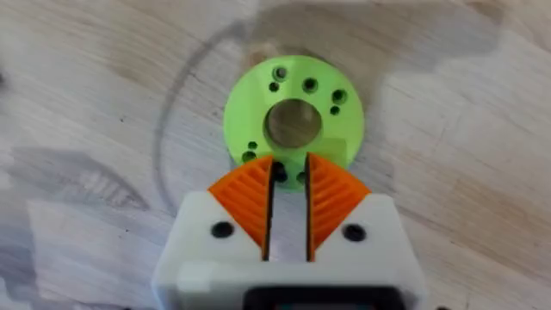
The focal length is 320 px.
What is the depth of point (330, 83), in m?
0.189
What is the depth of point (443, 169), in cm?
22.3
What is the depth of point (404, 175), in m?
0.225
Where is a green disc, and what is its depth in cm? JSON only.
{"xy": [297, 77], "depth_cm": 18.9}
